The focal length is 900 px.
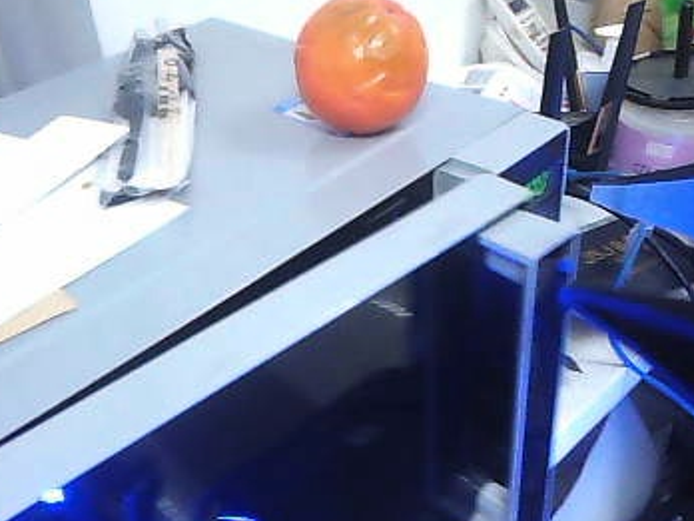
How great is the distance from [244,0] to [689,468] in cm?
63.0

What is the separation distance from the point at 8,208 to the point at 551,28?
846 mm

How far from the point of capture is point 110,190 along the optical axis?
47.8 cm

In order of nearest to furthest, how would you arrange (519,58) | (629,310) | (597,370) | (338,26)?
1. (629,310)
2. (338,26)
3. (597,370)
4. (519,58)

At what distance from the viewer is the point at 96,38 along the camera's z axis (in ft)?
2.589

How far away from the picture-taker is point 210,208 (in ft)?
1.541

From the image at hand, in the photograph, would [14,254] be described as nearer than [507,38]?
Yes

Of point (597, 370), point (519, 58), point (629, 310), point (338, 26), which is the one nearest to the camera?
point (629, 310)

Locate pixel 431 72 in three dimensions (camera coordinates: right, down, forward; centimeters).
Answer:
(10.7, -23.8, 115.7)

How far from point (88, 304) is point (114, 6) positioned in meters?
0.460

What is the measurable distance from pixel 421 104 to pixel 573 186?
412 mm

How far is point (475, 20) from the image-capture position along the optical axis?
1176mm

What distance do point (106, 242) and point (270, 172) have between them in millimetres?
101

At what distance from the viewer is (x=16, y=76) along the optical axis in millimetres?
933

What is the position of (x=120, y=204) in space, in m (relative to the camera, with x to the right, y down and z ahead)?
(-0.118, -0.029, 0.473)

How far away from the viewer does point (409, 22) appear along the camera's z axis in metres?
0.497

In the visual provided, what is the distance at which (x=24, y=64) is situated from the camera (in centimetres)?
90.7

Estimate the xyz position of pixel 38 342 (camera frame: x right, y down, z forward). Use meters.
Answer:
(-0.132, 0.035, 0.386)

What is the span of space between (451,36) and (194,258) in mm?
799

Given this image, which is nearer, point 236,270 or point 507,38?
point 236,270

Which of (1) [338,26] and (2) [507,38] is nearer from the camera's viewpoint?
(1) [338,26]

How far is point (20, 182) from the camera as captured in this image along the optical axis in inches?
19.33

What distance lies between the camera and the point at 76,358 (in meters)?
0.376
